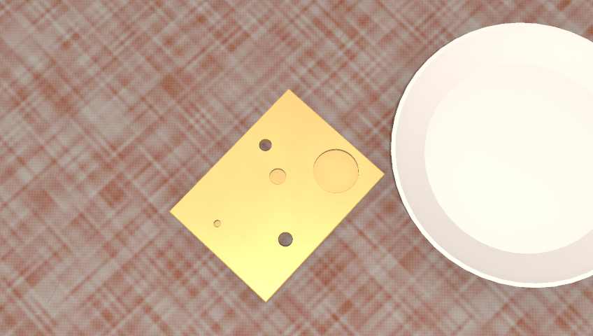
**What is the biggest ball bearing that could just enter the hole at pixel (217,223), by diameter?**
0.005 metres

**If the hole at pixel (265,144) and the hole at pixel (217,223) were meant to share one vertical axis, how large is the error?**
0.062 metres

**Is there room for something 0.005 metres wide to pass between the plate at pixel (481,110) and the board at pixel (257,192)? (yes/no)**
Yes

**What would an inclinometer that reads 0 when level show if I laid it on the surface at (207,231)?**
0 deg

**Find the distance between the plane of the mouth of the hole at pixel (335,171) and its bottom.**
0.004 metres

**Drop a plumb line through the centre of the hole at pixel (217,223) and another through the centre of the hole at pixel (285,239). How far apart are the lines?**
0.046 metres

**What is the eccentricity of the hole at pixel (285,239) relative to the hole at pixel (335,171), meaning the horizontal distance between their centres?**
0.057 metres

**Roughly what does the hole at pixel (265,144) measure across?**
0.009 metres

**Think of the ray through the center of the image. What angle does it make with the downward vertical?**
13 deg

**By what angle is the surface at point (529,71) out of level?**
0 deg

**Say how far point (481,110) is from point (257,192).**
0.164 metres

